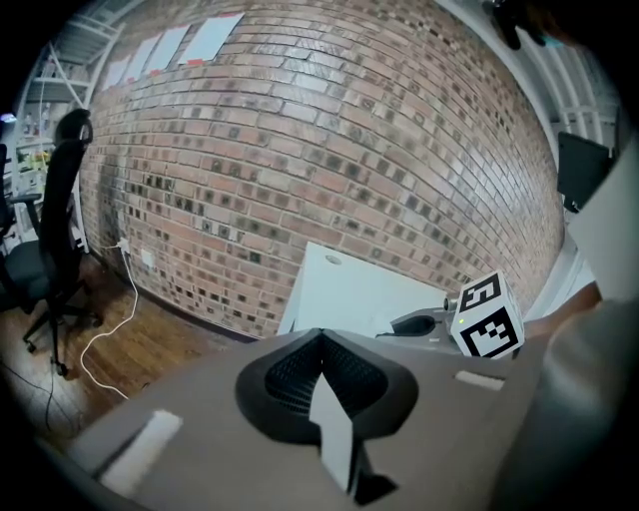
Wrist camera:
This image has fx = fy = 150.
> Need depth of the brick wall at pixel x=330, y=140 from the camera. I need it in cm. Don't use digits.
forty-one centimetres
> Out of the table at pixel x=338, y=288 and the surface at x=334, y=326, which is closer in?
the surface at x=334, y=326
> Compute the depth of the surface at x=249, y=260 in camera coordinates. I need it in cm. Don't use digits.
fifty-eight centimetres
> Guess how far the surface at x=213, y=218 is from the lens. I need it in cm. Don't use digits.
fifty centimetres
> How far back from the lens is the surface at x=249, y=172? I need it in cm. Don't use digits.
forty-five centimetres
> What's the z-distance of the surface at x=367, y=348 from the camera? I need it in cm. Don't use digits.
seven centimetres
